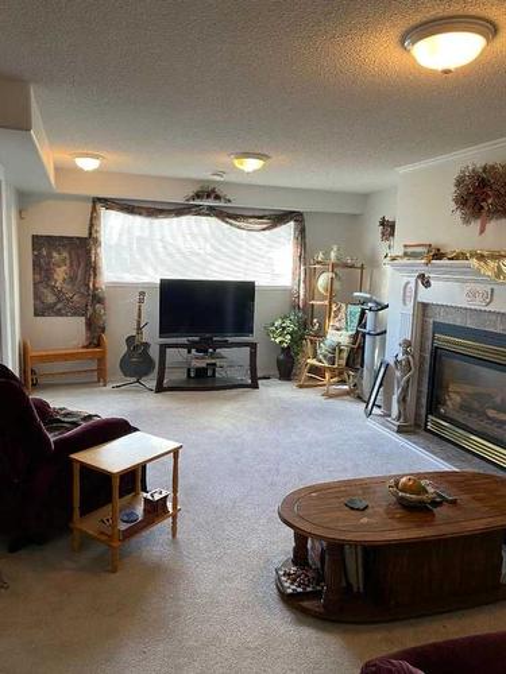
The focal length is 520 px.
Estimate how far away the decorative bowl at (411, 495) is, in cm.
243.0
